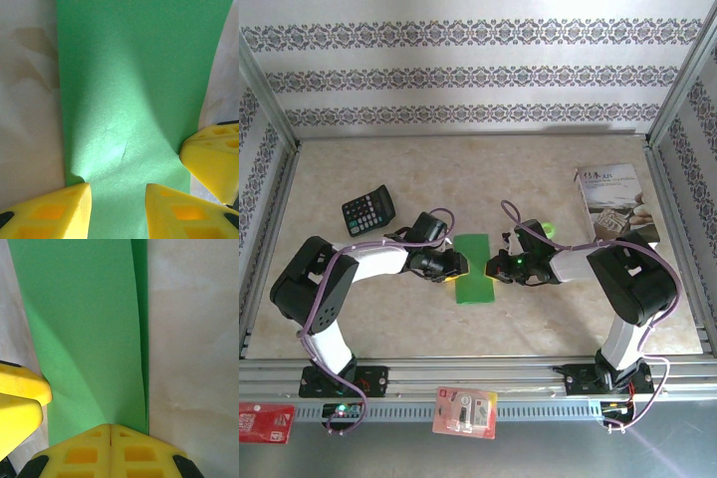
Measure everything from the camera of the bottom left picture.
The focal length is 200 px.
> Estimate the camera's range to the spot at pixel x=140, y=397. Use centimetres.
Approx. 7.8 cm
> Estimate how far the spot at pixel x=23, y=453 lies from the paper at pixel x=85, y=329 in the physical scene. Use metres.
Approx. 0.256 m
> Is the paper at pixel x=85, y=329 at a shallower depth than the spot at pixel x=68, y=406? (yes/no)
Yes
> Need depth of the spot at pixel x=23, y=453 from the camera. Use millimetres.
Approx. 265 mm
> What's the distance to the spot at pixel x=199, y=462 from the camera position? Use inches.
Approx. 2.6 in
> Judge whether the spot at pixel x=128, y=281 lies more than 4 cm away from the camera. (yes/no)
Yes
